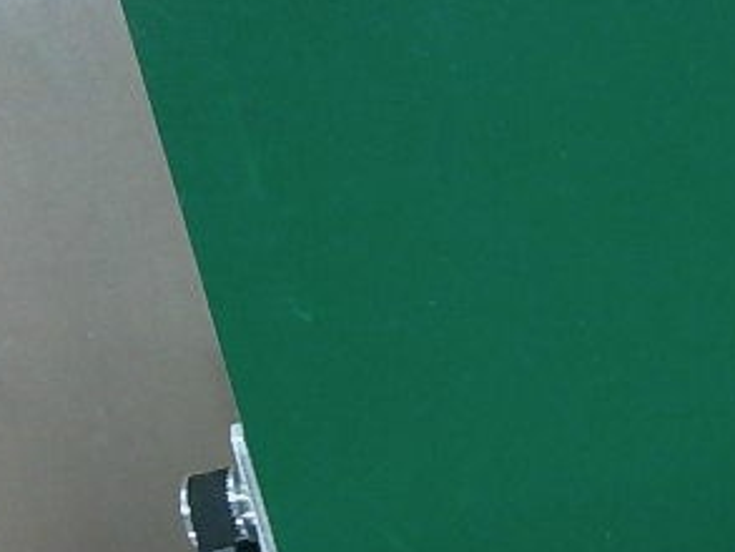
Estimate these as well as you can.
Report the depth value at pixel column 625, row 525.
25.6 cm
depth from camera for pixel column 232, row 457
33.9 cm
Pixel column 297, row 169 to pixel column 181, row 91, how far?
3.0 cm
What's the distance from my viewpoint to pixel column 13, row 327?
34.3 cm
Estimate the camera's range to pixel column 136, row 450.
34.2 cm
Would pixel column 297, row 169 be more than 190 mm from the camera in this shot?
yes
